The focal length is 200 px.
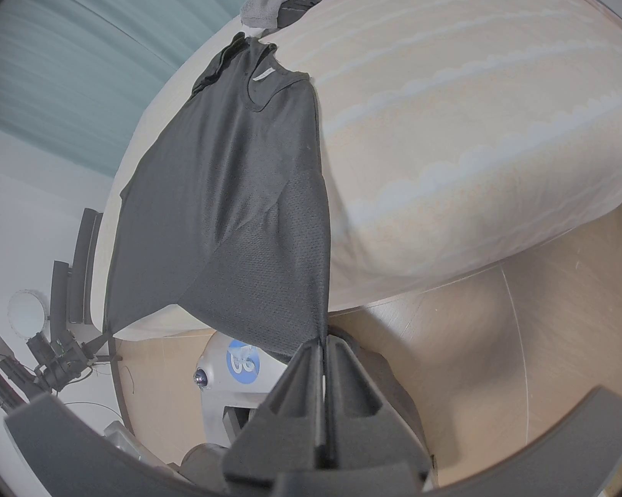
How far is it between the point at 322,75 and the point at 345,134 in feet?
0.32

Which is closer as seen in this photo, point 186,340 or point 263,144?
point 263,144

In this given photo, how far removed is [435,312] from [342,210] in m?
0.44

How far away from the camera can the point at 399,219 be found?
116 millimetres

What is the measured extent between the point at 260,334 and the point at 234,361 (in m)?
0.30

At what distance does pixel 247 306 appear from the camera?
14.2 centimetres

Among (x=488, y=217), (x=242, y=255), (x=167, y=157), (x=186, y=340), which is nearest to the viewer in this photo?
(x=488, y=217)

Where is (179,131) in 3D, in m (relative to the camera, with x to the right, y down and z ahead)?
(-0.256, -0.221, 0.307)

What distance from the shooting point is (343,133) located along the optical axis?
0.13 metres

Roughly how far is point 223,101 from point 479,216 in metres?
0.33

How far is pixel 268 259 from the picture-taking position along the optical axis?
13.8 cm

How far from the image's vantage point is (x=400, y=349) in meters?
0.44

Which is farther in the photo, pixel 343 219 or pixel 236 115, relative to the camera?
pixel 236 115

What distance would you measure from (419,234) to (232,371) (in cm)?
40.9

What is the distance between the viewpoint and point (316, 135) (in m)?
0.14

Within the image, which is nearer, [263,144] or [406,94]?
[406,94]

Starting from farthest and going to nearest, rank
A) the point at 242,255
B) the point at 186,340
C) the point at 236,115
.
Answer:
the point at 186,340, the point at 236,115, the point at 242,255

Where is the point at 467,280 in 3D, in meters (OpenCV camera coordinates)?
(0.375, 0.081, 0.399)

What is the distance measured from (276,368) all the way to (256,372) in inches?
1.80

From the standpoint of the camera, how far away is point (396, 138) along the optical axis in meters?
0.11

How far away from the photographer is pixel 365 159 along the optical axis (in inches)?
4.84

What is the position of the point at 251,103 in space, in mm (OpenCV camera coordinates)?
(-74, -174, 202)

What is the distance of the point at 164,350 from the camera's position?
3.144 feet
